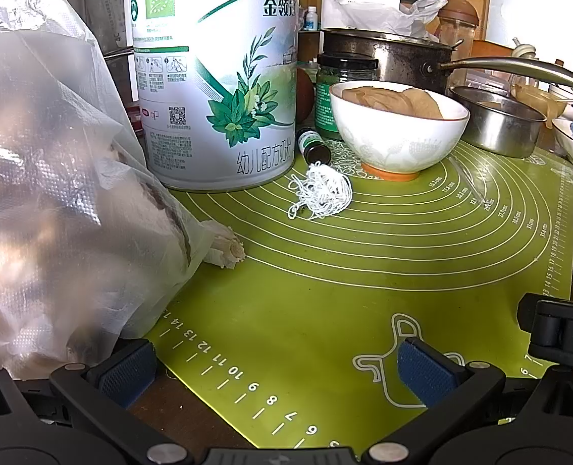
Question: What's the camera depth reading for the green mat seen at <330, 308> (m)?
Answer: 0.215

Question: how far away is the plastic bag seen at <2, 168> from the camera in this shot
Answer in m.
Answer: 0.118

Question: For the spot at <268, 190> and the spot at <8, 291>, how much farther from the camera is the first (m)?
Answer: 0.201

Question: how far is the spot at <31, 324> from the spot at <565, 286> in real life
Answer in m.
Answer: 0.331

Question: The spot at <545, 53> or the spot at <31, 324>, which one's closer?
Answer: spot at <31, 324>

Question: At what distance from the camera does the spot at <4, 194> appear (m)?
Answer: 0.119

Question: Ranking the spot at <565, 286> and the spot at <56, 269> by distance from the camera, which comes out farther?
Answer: spot at <565, 286>

